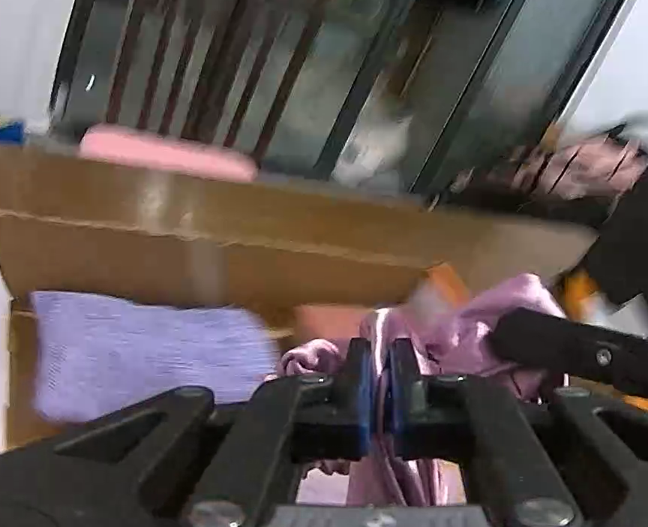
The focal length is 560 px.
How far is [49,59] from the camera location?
60.65 inches

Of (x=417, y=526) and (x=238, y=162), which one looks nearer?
(x=417, y=526)

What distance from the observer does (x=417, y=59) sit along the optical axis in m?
2.251

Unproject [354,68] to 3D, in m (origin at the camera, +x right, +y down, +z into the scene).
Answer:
(0.111, -0.761, 2.106)

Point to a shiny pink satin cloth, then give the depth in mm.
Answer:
(460, 326), 184 mm

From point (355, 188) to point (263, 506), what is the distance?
2.383 meters

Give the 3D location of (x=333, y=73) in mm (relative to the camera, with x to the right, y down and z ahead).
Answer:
(29, -735, 2100)

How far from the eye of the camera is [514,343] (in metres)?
0.174

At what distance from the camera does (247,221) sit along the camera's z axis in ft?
1.630

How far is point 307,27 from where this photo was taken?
1067mm

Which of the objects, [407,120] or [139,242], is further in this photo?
[407,120]

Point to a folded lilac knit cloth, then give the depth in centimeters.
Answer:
[145,352], 28.3 centimeters

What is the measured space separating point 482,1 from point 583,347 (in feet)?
7.659

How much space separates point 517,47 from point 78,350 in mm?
2459

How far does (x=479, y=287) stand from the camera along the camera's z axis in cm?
57.1

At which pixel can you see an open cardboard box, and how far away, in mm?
(205, 246), 334 mm

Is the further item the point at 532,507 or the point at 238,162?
the point at 238,162

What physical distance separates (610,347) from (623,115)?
2.764 metres

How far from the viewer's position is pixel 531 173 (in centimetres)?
210.3

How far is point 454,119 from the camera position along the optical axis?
8.065ft
